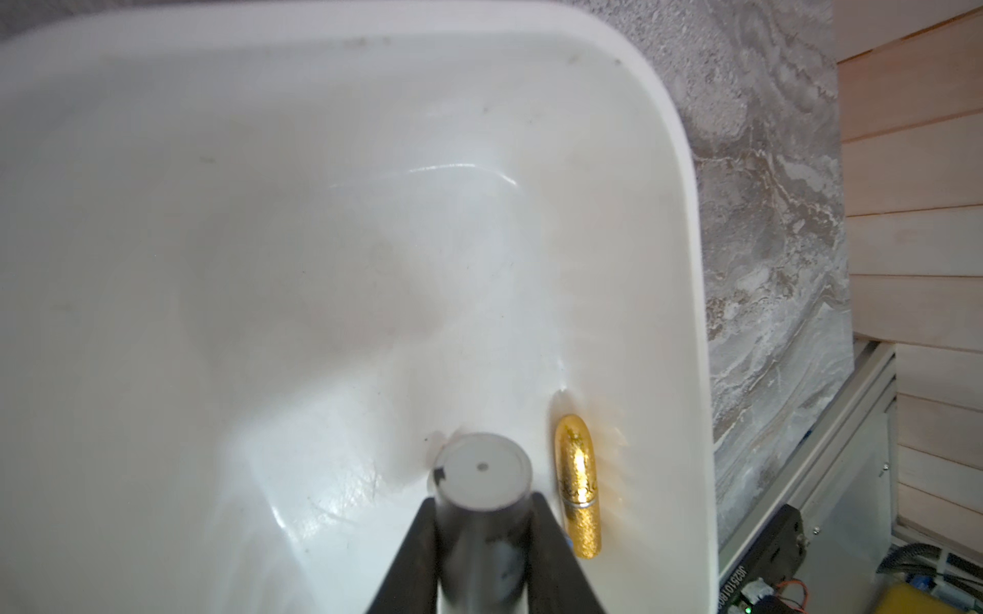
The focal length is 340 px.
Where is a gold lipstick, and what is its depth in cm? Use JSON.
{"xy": [571, 440], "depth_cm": 16.7}
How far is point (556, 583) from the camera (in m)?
0.063
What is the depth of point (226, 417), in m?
0.108
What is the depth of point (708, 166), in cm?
20.3
